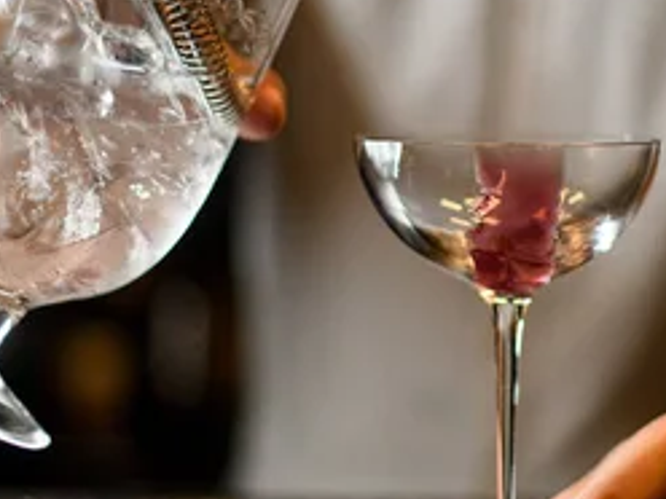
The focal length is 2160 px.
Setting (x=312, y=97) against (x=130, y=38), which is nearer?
(x=130, y=38)

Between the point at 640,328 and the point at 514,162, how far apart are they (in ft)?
3.35

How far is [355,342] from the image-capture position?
2.01 metres

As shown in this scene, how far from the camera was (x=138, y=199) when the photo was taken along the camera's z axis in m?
1.01

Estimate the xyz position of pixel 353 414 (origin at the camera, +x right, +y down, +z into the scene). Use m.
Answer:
(0.02, 0.16, 2.04)

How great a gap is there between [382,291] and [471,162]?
1.02 metres

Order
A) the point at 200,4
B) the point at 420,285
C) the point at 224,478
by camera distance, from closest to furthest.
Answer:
the point at 200,4, the point at 420,285, the point at 224,478

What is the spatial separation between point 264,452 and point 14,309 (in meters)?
1.11

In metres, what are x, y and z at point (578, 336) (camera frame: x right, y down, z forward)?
(0.22, 0.08, 1.97)

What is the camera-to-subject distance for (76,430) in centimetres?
290

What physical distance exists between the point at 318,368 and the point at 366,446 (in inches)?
3.4

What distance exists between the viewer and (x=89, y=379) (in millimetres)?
2924

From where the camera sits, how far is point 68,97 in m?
0.99

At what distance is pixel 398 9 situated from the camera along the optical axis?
204cm

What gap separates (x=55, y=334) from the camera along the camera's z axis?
114 inches

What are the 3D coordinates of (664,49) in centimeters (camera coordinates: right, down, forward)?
(31, -19, 199)

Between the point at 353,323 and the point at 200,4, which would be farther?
the point at 353,323

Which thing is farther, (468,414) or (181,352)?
(181,352)

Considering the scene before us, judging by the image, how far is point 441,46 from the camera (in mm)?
2015

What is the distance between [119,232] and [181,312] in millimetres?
1892

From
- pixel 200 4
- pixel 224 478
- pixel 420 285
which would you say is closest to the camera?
pixel 200 4

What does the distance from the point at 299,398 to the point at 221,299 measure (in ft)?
2.74

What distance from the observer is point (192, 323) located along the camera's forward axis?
9.52ft
